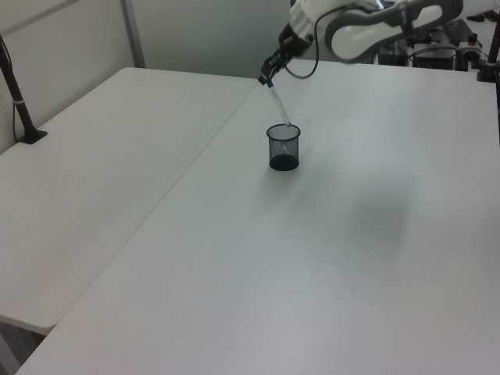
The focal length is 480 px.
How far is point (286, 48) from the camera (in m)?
1.098
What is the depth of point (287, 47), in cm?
109.4
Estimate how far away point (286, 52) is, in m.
1.104
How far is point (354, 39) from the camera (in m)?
0.925
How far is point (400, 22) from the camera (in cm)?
88.9
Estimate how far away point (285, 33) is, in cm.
108.7
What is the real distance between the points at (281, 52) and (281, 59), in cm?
1.8
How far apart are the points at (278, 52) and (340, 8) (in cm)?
18.0
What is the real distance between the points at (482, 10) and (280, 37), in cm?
42.2
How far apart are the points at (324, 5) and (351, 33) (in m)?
0.115
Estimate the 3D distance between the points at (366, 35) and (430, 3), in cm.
12.3
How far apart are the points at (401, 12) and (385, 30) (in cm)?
4.2
